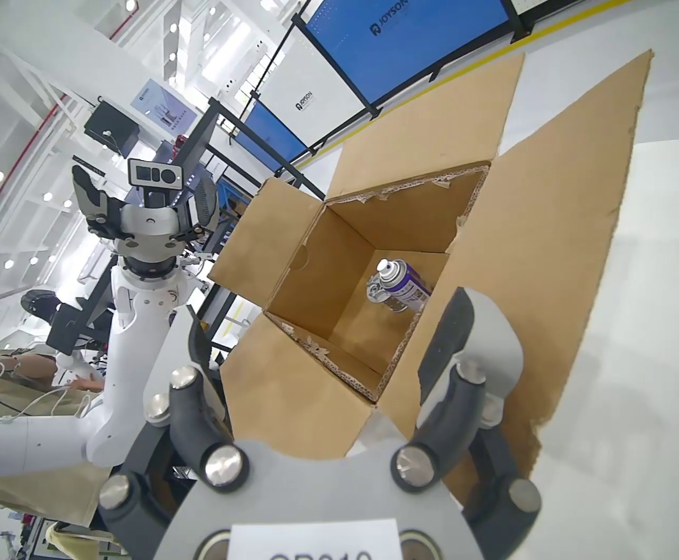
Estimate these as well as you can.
Given 0.25 meters, is the point at x=331, y=239 nearer the camera than that? (Y/N) N
Given 0.041 meters, is the point at x=505, y=511 nearer the camera than that? (Y/N) N
Given 0.1 meters, is the point at x=79, y=184 nearer the camera than that? (Y/N) N
